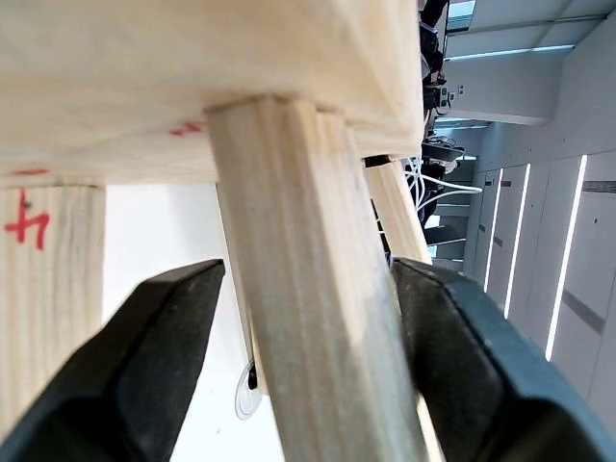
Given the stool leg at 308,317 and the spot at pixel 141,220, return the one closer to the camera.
Closer: the stool leg at 308,317
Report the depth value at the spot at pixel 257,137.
Looks like 5.9 cm.
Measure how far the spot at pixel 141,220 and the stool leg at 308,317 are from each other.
Straight line: 14.4 cm.
